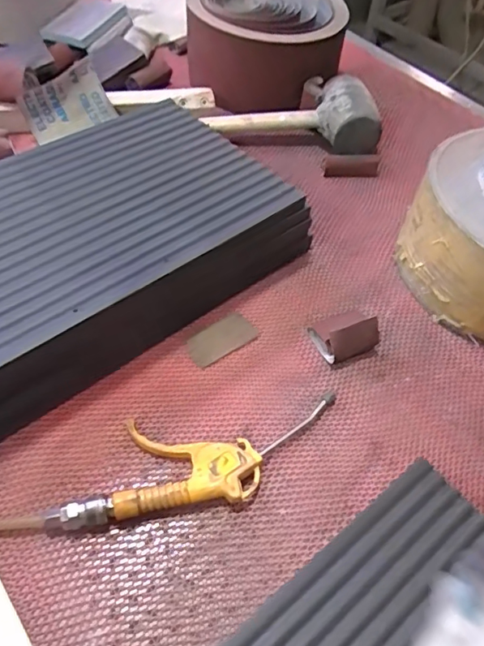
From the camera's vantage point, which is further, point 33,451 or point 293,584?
point 33,451

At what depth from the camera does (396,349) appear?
542 millimetres

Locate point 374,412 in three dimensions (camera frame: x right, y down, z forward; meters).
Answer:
(0.129, 0.087, 0.496)

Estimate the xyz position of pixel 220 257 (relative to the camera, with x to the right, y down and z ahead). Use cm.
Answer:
(-2.1, -6.4, 50.1)

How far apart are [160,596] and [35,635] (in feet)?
0.298

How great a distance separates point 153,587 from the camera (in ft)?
1.286

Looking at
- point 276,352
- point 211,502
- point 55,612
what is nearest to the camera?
point 55,612

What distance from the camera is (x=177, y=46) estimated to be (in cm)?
92.2

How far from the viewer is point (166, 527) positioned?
0.421 m

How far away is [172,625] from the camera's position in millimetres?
378

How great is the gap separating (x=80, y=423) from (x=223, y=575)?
0.598 ft

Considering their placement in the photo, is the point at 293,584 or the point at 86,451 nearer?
the point at 293,584

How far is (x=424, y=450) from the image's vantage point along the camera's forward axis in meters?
0.476

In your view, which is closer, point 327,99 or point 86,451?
point 86,451

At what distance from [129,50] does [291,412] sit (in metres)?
0.615

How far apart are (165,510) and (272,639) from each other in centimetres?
12.4

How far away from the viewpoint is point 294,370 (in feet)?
1.687

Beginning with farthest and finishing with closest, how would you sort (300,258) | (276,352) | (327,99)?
(327,99)
(300,258)
(276,352)

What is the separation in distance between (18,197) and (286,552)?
404mm

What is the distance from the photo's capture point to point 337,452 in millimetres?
470

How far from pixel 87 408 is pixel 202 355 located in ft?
0.399

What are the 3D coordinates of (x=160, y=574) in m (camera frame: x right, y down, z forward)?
(-0.064, 0.196, 0.399)

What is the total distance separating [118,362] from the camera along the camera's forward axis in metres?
0.493
